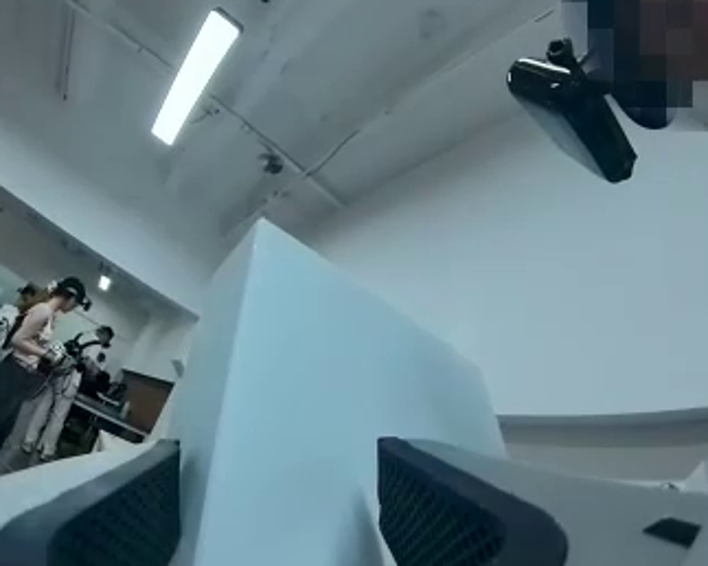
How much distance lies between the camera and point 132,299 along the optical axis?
4.693 m

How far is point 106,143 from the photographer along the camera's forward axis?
2794 millimetres

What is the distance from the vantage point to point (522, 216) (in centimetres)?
141.3

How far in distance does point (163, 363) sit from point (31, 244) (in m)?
3.057

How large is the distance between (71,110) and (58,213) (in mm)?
1256

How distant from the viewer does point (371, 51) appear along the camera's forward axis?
185.1cm

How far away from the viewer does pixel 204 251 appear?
3425mm

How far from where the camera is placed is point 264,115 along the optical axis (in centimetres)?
240.4

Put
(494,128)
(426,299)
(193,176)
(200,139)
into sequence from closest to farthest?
(426,299) → (494,128) → (200,139) → (193,176)

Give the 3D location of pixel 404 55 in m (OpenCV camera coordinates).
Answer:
(0.356, -1.365, 1.833)

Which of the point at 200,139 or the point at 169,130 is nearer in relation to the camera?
the point at 169,130

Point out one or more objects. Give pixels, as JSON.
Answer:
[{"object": "folder", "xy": [305, 385]}]

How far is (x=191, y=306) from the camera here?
3.202 meters

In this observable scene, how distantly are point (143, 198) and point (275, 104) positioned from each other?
184.5 cm

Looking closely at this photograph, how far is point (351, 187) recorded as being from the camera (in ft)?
8.461

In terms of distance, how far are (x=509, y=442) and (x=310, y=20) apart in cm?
236.5

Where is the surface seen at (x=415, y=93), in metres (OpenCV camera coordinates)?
(0.378, -1.058, 1.765)

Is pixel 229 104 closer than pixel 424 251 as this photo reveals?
No
